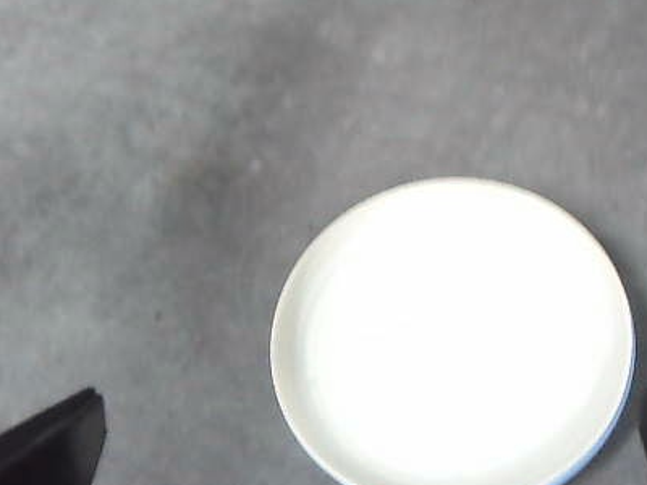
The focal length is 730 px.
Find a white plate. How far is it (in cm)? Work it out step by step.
Pixel: (450, 351)
Edge pixels: (270, 348), (633, 348)
Apparent size = 633 - 270 = 363 px
Physical size: about 20.8 cm
Distance = focal length * physical size / apparent size = 730 * 20.8 / 363 = 41.8 cm
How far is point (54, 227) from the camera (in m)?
0.571
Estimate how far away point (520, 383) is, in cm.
41.2
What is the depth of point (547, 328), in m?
0.425
